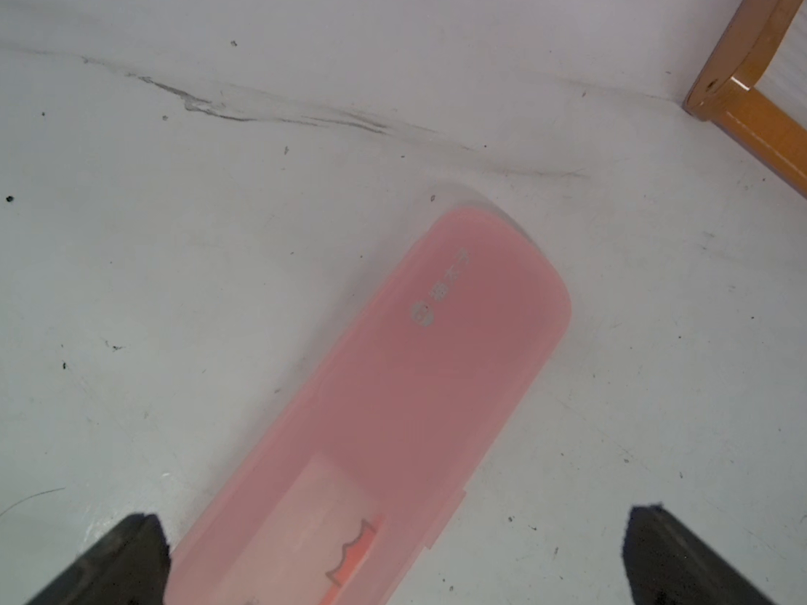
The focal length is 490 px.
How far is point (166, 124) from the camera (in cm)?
21.7
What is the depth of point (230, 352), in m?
0.206
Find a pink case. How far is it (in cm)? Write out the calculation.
Pixel: (296, 555)
Edges: (279, 417), (439, 533)
Size in pixels = sqrt((439 - 279)**2 + (533 - 417)**2) = 198 px
True size ~ 8.1 cm
Depth = focal length * true size / size in pixels = 490 * 8.1 / 198 = 20.0 cm
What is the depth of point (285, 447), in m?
0.199
